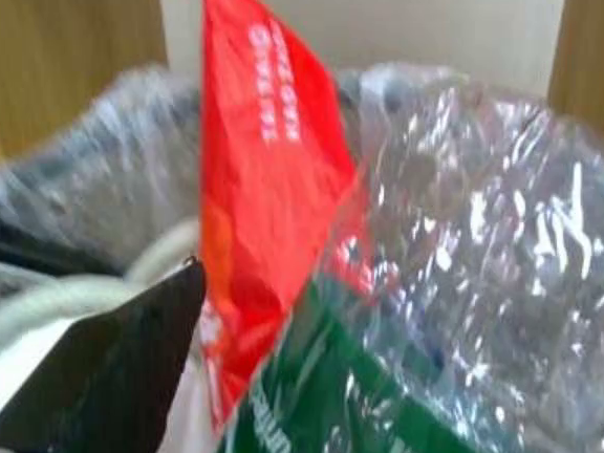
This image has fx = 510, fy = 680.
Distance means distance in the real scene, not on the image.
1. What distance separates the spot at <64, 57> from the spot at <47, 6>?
Approx. 3.2 cm.
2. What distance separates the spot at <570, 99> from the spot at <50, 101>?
Approx. 58.9 cm.
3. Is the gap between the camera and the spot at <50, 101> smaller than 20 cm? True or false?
False.
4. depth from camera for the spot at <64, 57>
Approx. 43.4 cm.
